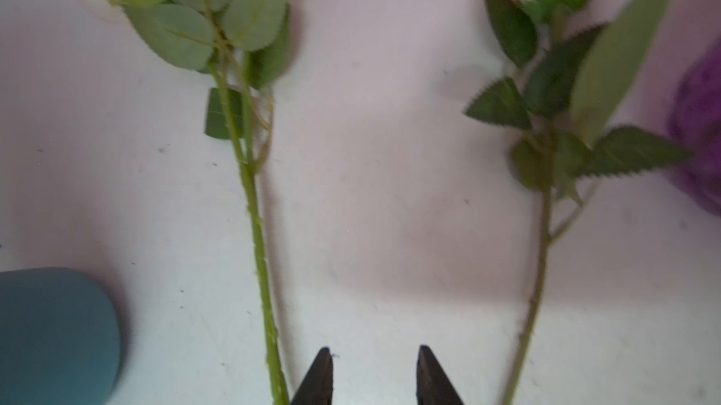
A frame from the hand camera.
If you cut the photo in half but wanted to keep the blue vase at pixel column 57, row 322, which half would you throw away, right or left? right
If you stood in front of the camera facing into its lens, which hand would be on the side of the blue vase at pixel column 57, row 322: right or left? right
